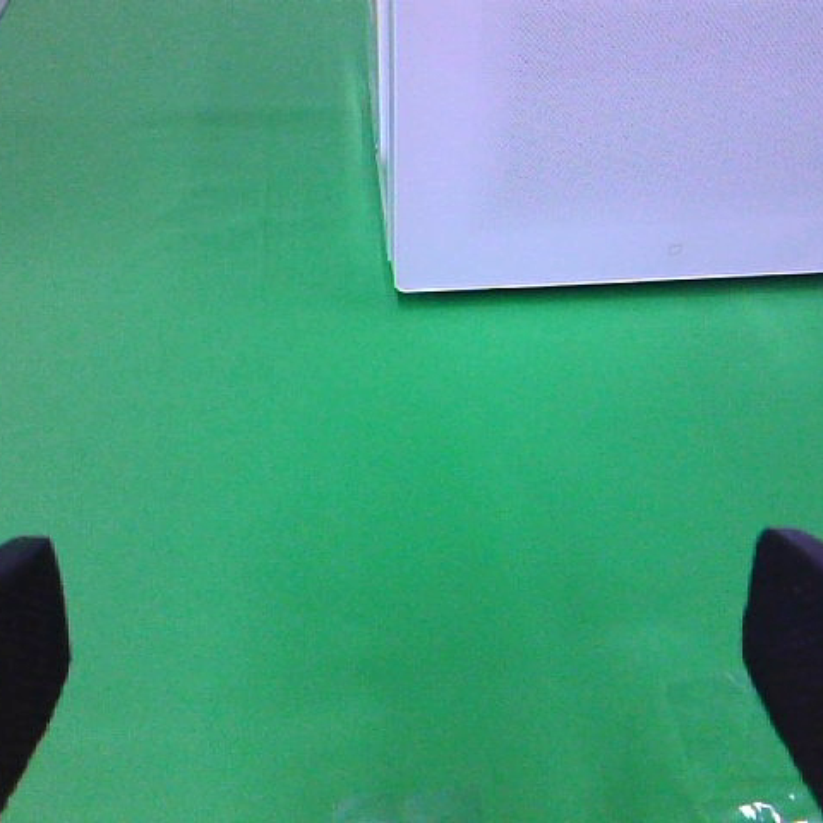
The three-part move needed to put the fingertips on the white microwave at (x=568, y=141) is 3.7in right, 1.0in up and 15.2in forward.
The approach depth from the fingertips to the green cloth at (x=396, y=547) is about 10.8in.
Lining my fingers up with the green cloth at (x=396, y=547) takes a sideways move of 0.1in left.
